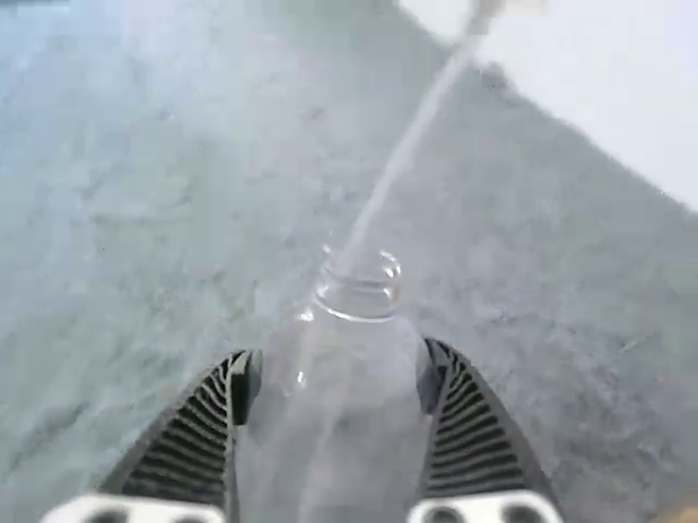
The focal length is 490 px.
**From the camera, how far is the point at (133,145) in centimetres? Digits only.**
33.5

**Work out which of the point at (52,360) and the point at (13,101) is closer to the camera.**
point at (52,360)

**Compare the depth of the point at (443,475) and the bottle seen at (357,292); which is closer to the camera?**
point at (443,475)

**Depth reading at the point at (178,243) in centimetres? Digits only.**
27.6

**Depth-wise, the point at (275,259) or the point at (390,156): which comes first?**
point at (275,259)

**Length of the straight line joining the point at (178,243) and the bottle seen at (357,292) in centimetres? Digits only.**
10.6

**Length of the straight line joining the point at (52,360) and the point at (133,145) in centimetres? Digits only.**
16.8

